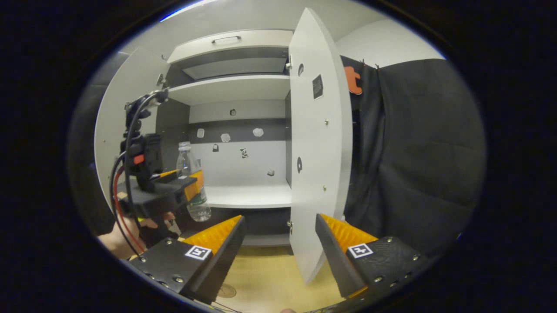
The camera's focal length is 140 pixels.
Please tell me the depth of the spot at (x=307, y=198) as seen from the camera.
0.266 m

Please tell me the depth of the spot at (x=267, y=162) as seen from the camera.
0.674 m

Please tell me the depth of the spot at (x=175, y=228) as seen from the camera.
0.403 m

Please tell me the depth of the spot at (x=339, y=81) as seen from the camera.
0.123 m

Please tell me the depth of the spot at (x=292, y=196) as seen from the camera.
0.418 m

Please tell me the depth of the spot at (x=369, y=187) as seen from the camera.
0.900 m

